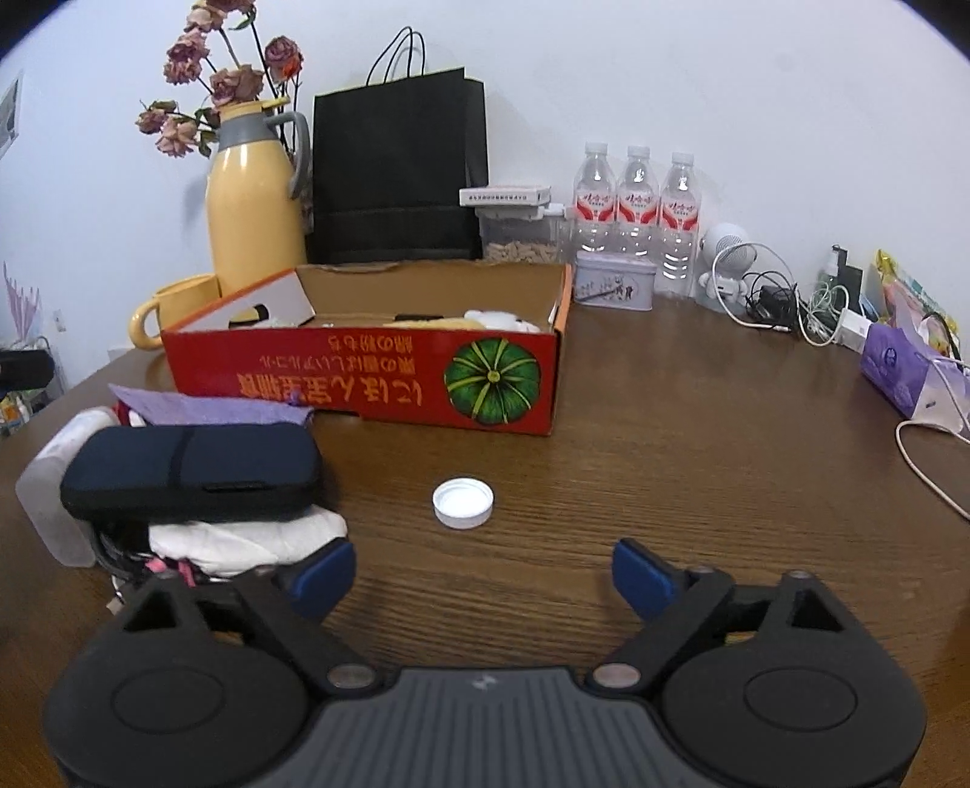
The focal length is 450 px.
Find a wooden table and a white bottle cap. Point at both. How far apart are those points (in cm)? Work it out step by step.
Wooden table: at (696, 460), depth ≈ 26.5 cm
White bottle cap: at (463, 503), depth ≈ 22.2 cm
Difference across the image ≈ 14.6 cm
Depth difference = 26.5 − 22.2 = 4.3 cm
Distance = √(difference across the image² + depth difference²) = √(14.6² + 4.3²) = 15.2 cm
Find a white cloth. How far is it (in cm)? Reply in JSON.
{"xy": [242, 542], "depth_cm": 17.5}
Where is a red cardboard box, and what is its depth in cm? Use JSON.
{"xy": [376, 381], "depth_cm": 28.7}
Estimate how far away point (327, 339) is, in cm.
27.5
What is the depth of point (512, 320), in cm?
34.0
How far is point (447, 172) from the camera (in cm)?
52.3
